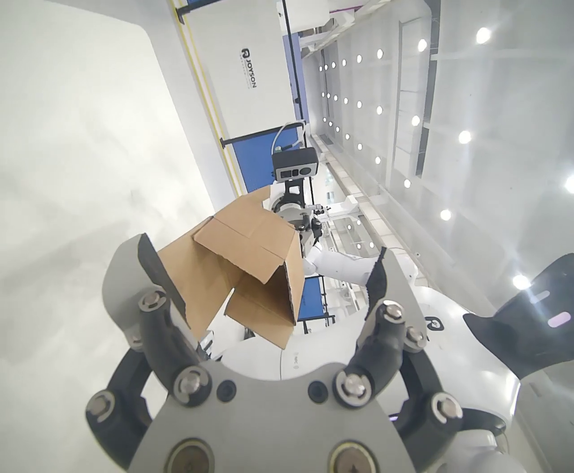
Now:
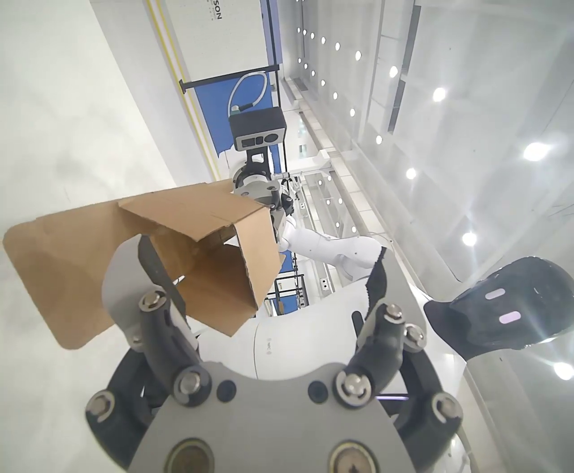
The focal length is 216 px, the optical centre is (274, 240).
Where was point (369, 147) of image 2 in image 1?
[397, 191]
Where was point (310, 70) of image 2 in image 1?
[335, 126]
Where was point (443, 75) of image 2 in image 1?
[466, 119]
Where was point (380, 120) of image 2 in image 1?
[407, 165]
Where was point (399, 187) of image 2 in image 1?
[434, 229]
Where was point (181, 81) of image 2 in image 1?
[221, 139]
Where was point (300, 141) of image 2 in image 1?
[328, 189]
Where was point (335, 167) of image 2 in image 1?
[364, 211]
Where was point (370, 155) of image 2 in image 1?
[399, 199]
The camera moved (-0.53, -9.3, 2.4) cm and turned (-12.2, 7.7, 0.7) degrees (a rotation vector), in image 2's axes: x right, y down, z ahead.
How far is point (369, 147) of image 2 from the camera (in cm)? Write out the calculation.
In image 1: (397, 191)
Lens distortion: small
Corrected for the turn = (397, 191) rotated by (12.2, -7.7, -0.7) degrees = (367, 143)
Shift in y = 143 - 147 = -4 px, too small to triangulate
Depth ≈ 566.3 cm
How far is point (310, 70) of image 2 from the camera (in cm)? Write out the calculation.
In image 1: (335, 126)
Lens distortion: too large to triangulate
Depth ≈ 649.7 cm
